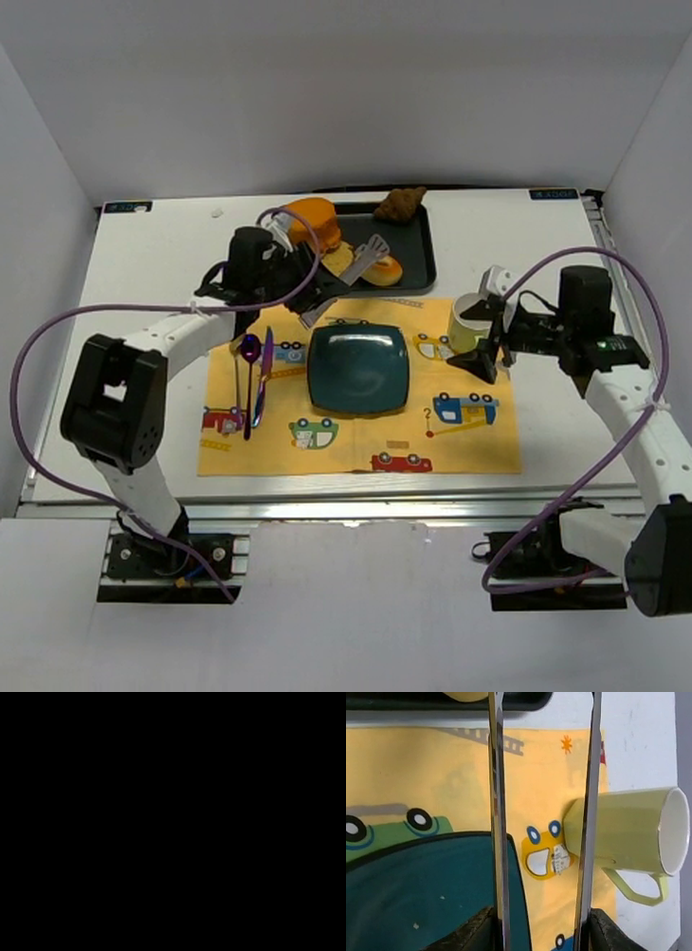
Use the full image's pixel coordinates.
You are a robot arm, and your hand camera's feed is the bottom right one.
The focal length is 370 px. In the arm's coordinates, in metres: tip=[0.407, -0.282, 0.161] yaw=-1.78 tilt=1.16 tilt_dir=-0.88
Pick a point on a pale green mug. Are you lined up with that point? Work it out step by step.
Pale green mug: at (629, 832)
Going straight down, the gripper lands at: (542, 915)
Error right in the picture ≈ 0.197 m
Error up in the picture ≈ 0.037 m
Picture right, in the arm's axes = (cos(yaw), sin(yaw)) = (cos(-1.78), sin(-1.78)) = (-0.208, -0.978)
Picture up, in the arm's axes = (-sin(yaw), cos(yaw)) = (0.978, -0.208)
Move = error right × picture right + error up × picture up = 0.197 × (-0.208, -0.978) + 0.037 × (0.978, -0.208) = (-0.005, -0.200) m
Goal = tip + move = (0.407, -0.282) + (-0.005, -0.200) = (0.402, -0.482) m
Length of the move = √((-0.005)² + (-0.200)²) = 0.200 m
Lined up (within 0.02 m)? 0.200 ≥ 0.02, so no
